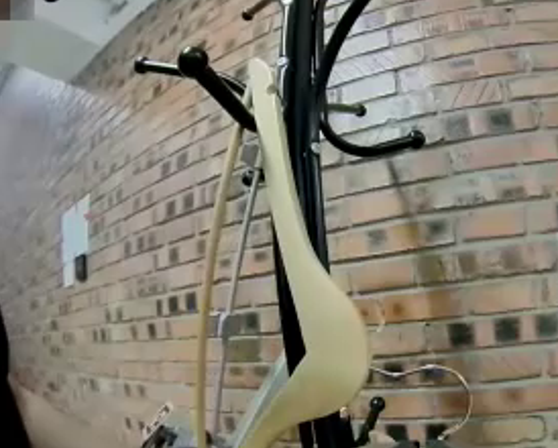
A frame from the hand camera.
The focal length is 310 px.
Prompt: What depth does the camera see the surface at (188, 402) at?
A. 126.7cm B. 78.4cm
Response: B

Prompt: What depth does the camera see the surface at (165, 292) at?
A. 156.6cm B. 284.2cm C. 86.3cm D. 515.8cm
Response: C

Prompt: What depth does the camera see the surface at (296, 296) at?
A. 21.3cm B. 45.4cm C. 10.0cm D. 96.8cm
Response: A

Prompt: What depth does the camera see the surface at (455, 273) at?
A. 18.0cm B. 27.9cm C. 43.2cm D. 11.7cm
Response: C

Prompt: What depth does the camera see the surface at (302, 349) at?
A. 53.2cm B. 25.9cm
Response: B

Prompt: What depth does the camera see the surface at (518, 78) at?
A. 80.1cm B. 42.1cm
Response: B

